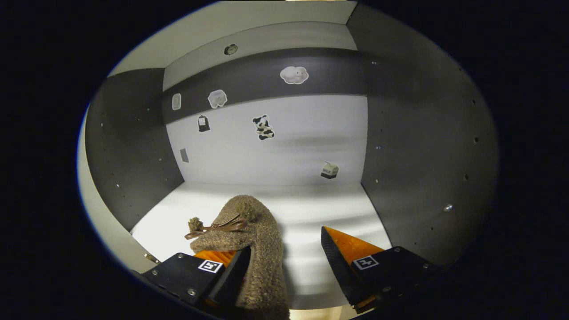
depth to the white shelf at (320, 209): 10.2 inches
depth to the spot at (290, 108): 10.4 inches
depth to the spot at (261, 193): 12.7 inches
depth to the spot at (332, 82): 8.9 inches
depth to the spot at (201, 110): 10.9 inches
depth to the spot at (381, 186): 8.3 inches
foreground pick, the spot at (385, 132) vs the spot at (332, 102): The spot at (385, 132)
